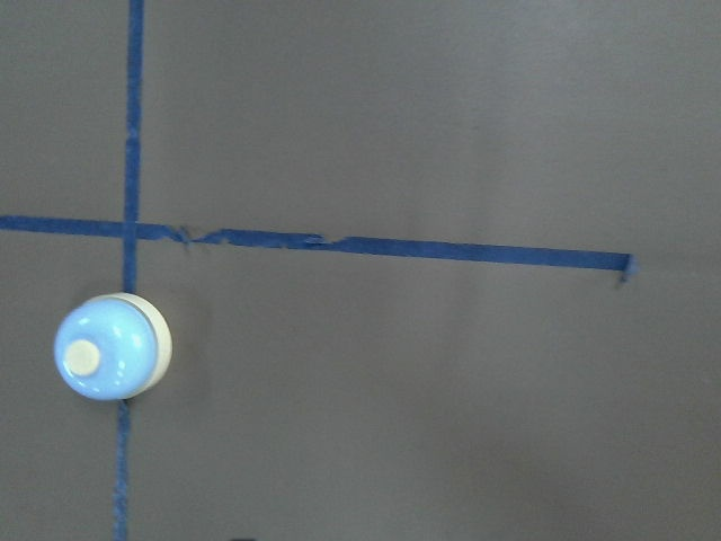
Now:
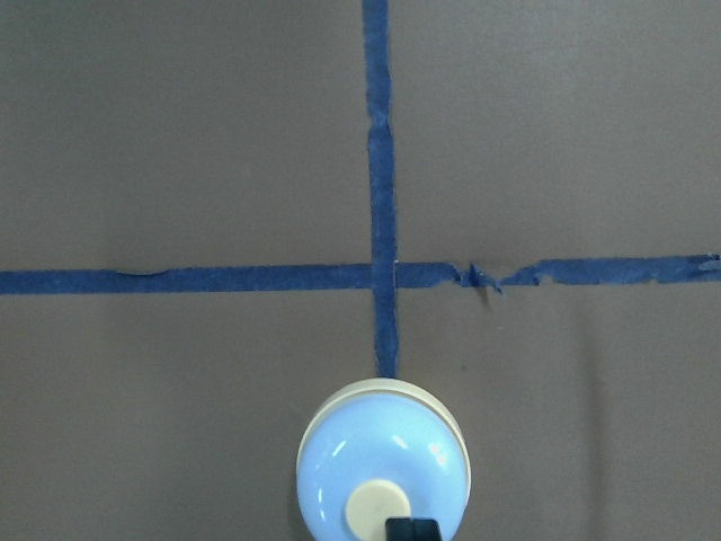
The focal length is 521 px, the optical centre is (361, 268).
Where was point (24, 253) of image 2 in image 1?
out of view
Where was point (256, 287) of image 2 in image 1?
[56, 231]
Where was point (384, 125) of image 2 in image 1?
[135, 137]
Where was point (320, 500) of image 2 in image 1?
[60, 351]
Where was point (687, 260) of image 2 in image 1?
[304, 236]
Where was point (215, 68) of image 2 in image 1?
[39, 92]
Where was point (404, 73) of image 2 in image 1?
[149, 105]
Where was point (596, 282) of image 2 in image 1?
[252, 245]
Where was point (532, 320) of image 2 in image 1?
[213, 265]
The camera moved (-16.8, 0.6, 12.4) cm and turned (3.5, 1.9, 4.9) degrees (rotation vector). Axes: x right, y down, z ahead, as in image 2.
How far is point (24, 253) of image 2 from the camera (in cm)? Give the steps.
Match in image 1: out of view, so can't triangulate
Estimated depth ~ 21.7 cm
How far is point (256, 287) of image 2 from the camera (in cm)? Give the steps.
Match in image 1: (56, 231)
Lens distortion: small
Without the rotation = (56, 231) rotated by (-3.5, -1.9, -4.9) degrees = (32, 290)
Disparity in x = 32 - 256 = -224 px
Pixels from centre = 32 - 361 = -329 px
Depth = (focal length * move right - pixels from centre * move ahead) / disparity = (521 * (-16.8) - (-329) * 12.4) / (-224) = (-8752.8 - (-4079.6)) / (-224) = -4673.2 / (-224) = 20.9 cm
